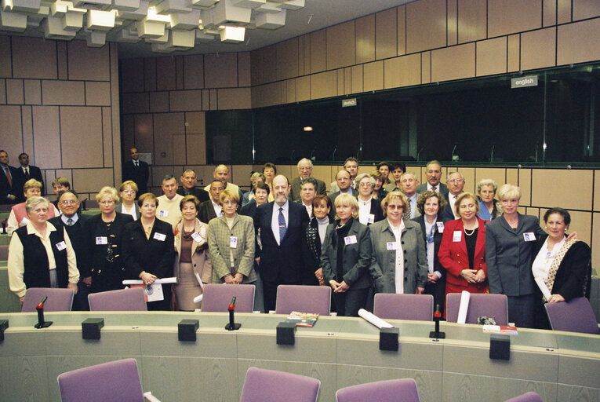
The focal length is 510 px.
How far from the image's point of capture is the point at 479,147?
7055 millimetres

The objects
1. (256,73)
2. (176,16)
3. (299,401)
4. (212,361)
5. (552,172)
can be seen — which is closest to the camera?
(299,401)

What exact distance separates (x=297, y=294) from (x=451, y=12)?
17.1 ft

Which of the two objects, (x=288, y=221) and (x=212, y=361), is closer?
(x=212, y=361)

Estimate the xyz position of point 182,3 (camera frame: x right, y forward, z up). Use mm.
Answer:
(-1572, 6836, 2636)

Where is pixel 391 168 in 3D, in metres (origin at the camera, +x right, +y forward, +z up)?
(1.34, 7.46, 0.47)

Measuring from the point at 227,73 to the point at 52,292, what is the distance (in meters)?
8.82

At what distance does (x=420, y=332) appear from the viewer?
2.96m

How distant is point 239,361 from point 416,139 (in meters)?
5.76

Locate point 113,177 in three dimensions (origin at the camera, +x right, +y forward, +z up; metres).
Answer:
(-3.90, 10.68, 0.50)

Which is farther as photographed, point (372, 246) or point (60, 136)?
point (60, 136)

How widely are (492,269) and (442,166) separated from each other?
3833mm

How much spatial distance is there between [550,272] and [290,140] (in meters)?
7.64

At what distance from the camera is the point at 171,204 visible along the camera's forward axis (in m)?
5.43

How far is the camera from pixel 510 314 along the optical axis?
3881 millimetres

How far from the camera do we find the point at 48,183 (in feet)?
33.2

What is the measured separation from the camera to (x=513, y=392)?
2.66 metres

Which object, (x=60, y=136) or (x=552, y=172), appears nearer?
(x=552, y=172)

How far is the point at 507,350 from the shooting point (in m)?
2.64

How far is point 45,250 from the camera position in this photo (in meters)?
4.25

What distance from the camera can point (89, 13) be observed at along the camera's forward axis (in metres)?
7.34

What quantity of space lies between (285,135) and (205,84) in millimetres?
2529

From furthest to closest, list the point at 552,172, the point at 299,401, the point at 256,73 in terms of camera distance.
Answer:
the point at 256,73 > the point at 552,172 > the point at 299,401
